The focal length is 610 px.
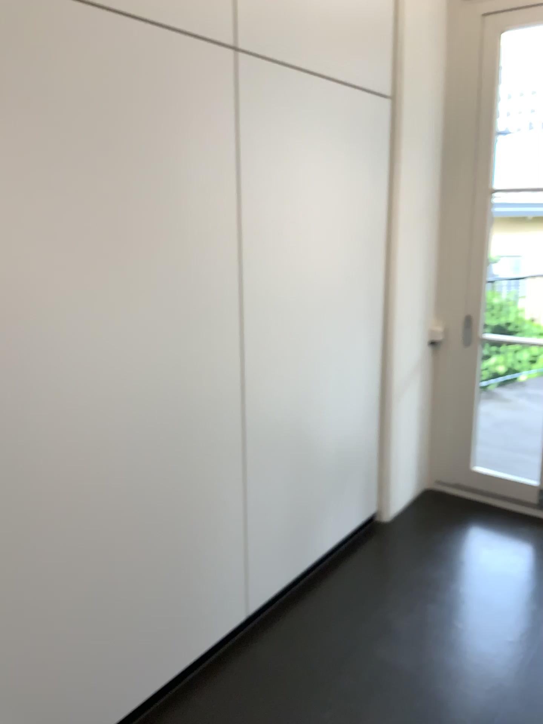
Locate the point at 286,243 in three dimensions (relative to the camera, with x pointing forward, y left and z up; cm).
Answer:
(235, -6, 43)

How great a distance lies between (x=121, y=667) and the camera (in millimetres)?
1914

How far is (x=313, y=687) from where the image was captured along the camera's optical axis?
7.02ft

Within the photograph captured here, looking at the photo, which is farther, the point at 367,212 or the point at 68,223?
the point at 367,212

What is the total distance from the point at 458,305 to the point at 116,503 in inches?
90.4

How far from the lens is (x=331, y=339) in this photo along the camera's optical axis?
2.71 m

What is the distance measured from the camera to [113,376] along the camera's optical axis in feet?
5.72

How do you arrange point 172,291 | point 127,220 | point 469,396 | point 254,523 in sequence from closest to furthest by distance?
point 127,220, point 172,291, point 254,523, point 469,396

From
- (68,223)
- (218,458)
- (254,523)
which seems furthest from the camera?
(254,523)

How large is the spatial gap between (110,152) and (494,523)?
275 centimetres

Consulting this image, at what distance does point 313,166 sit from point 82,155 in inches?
43.9

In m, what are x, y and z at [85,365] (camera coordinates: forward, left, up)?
(1.66, 0.50, -0.03)

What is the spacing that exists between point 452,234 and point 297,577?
6.45 feet

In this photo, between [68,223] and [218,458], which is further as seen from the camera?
[218,458]

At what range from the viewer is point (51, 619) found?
1669 millimetres

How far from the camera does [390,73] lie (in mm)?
2816

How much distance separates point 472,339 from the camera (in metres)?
3.40

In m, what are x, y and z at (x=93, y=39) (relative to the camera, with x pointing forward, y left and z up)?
(1.55, 0.45, 0.80)

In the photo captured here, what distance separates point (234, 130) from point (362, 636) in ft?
6.38

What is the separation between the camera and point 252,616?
8.14 feet

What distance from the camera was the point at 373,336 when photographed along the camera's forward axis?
3.04 m

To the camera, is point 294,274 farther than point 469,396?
No

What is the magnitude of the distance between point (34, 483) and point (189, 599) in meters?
0.85
